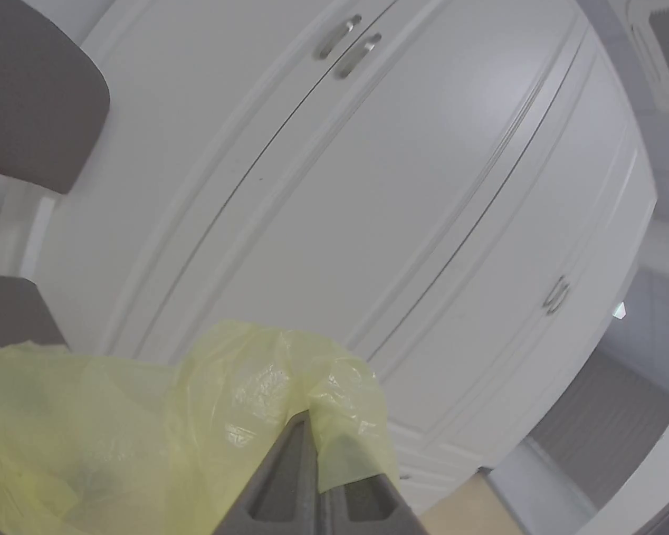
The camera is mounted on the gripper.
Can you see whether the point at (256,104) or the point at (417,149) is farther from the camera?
the point at (417,149)
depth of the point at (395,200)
469 millimeters
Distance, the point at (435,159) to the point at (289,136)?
260 millimeters
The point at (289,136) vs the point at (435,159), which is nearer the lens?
the point at (289,136)
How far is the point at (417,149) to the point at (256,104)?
279 millimeters
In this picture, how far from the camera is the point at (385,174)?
452 millimeters
